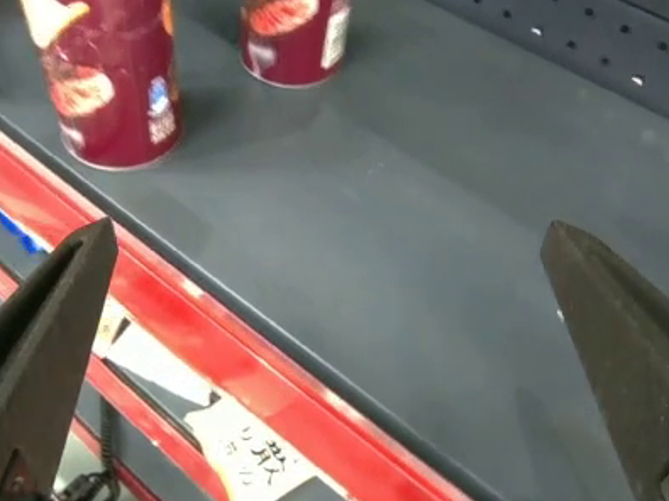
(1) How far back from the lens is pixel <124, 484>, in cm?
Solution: 96.7 centimetres
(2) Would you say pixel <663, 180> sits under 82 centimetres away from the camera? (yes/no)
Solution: Yes
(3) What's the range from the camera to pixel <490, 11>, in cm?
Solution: 40.2 centimetres
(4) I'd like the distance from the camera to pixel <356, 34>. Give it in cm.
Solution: 37.6 centimetres
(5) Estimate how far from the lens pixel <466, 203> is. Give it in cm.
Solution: 30.2 centimetres
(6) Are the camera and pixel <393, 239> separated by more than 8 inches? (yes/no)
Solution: Yes
